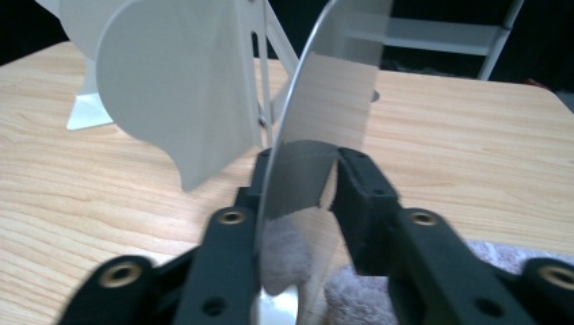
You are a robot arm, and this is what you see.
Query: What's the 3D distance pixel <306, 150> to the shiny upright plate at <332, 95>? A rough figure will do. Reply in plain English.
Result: The estimated distance from the shiny upright plate at <332, 95> to pixel <306, 150> is 2 cm.
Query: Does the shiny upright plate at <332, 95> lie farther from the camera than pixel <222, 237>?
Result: yes
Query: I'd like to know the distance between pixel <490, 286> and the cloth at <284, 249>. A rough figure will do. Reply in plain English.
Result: Pixel <490, 286> and the cloth at <284, 249> sit about 5 cm from each other.
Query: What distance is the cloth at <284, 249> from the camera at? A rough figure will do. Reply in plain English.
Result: The distance from the camera to the cloth at <284, 249> is 9 cm.
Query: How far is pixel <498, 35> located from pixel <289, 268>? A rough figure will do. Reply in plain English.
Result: The straight-line distance between pixel <498, 35> and pixel <289, 268> is 190 cm.
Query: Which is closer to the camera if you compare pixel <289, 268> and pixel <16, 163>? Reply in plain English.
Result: Looking at pixel <289, 268> and pixel <16, 163>, what sits nearer the lens is pixel <289, 268>.
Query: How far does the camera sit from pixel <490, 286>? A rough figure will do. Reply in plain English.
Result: Judging by eye, pixel <490, 286> is 5 cm from the camera.
